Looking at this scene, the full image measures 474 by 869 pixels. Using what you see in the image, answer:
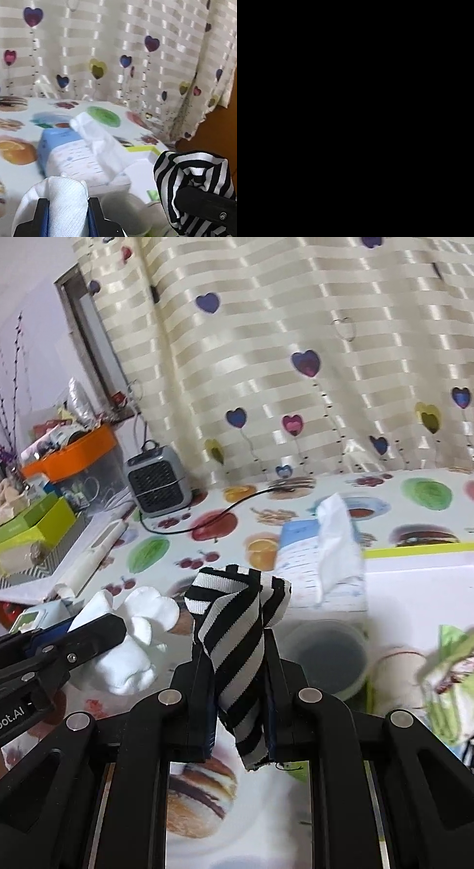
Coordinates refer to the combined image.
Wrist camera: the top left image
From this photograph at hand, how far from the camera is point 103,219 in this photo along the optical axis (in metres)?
0.092

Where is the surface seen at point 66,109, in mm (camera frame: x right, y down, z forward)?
(-133, -24, 547)

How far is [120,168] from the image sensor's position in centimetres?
26.3

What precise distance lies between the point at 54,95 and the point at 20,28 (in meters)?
0.257

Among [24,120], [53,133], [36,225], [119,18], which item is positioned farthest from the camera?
[119,18]

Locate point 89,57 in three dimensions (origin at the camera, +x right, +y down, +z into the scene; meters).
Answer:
(-0.092, -0.212, 0.727)

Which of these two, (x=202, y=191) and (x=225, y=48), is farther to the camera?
(x=225, y=48)

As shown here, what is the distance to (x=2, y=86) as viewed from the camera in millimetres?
573

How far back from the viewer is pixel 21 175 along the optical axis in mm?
300

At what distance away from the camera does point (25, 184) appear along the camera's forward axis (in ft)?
0.942

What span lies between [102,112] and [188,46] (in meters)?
0.573

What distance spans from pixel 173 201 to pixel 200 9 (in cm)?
92.5

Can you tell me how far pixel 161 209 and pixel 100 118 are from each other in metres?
0.332

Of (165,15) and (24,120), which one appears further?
(165,15)

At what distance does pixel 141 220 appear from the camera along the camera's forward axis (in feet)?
0.777

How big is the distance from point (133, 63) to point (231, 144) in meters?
0.638

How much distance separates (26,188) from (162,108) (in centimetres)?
82.9

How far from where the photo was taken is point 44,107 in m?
0.517

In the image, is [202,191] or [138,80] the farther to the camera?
[138,80]

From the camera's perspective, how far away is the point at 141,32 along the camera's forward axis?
30.89 inches

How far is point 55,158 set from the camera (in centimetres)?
28.2

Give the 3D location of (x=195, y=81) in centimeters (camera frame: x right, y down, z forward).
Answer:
(39.2, -18.8, 103.4)

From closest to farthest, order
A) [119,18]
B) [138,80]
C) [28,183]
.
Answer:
[28,183] < [119,18] < [138,80]
